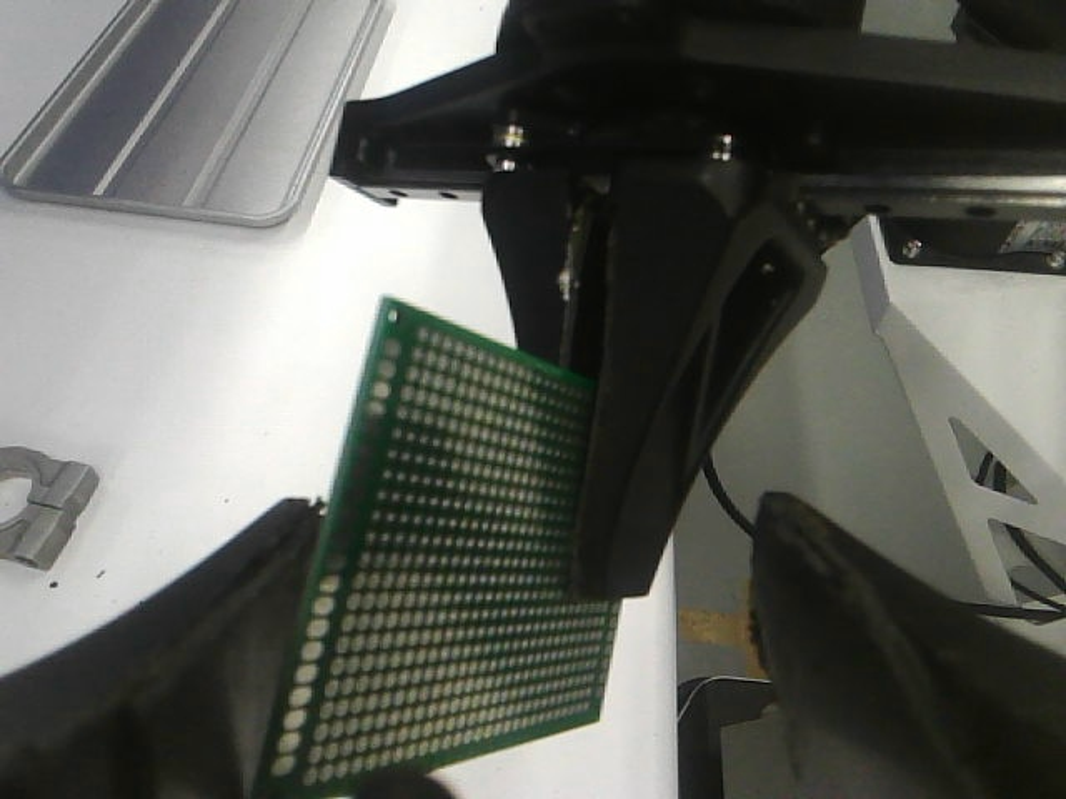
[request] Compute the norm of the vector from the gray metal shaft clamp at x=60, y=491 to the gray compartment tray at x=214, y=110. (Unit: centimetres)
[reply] 23.8
